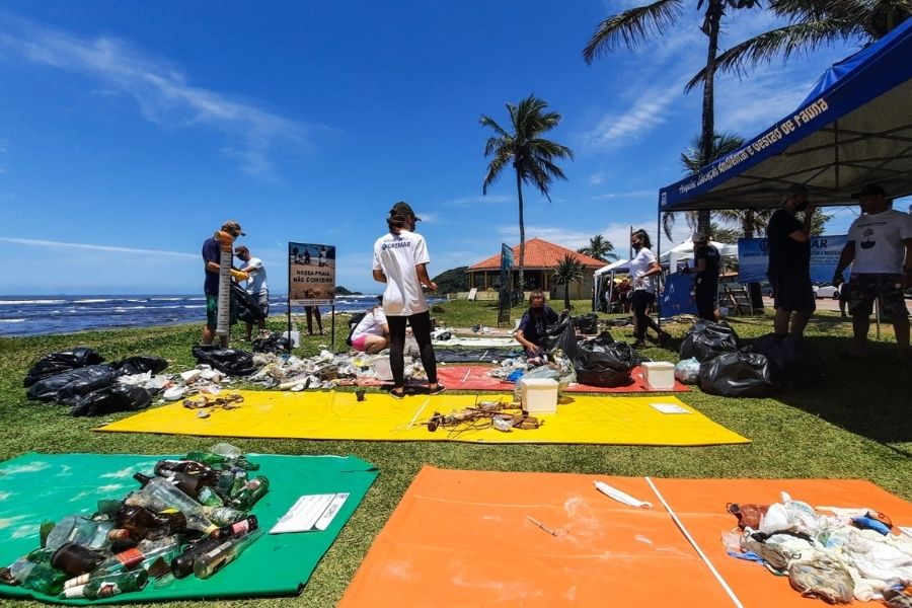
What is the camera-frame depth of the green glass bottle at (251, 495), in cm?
235.3
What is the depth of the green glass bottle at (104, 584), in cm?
166.3
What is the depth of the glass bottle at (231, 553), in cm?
182.6
